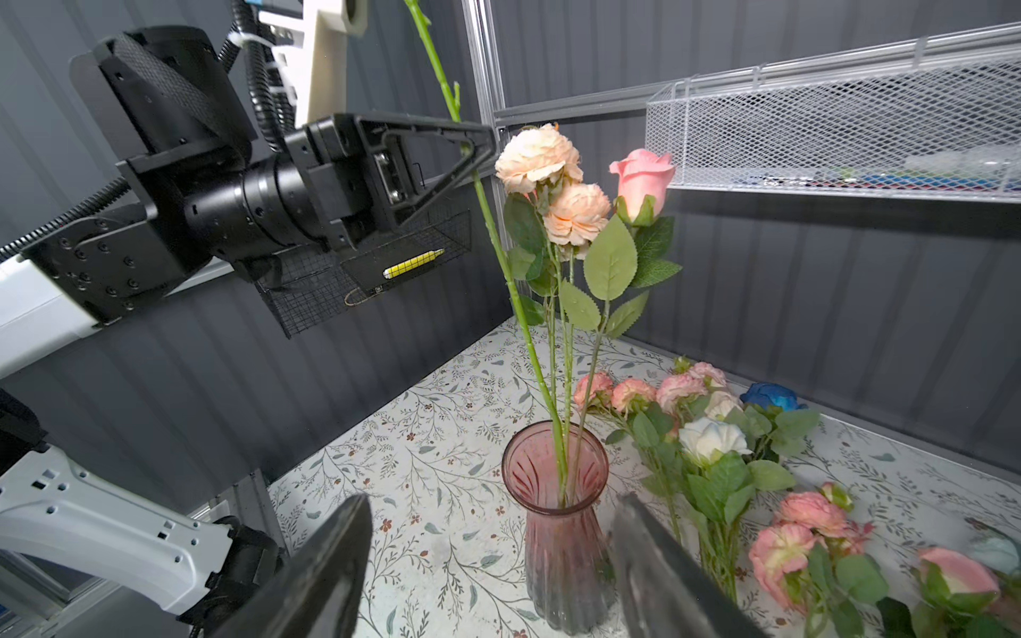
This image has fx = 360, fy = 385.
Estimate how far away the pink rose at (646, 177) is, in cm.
29.0
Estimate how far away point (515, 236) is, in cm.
35.9
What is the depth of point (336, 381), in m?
0.77
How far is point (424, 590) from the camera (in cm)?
46.6
